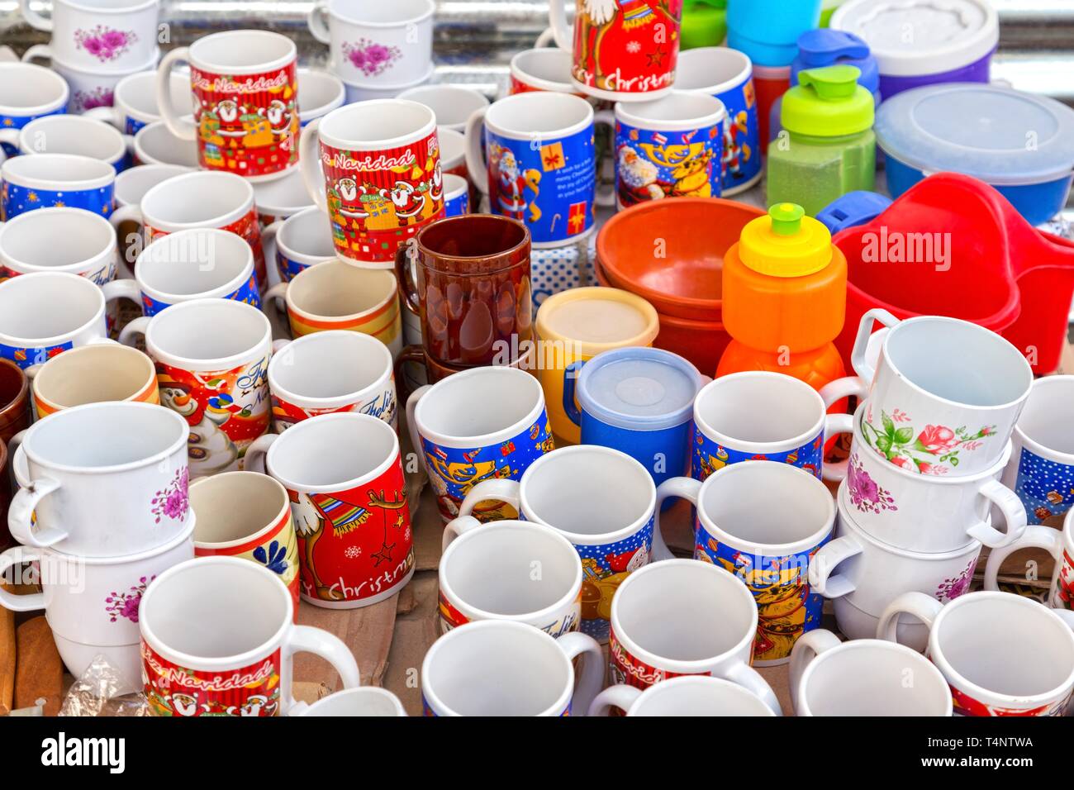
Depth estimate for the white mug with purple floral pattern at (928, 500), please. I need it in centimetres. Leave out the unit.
102.5
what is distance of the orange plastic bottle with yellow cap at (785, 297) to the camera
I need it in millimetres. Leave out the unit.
1128
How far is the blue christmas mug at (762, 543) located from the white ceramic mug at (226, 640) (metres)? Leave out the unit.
0.332
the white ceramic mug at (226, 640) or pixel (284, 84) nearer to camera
white ceramic mug at (226, 640)
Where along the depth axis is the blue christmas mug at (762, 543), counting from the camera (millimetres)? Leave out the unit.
1108
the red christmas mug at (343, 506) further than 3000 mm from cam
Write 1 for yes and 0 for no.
0
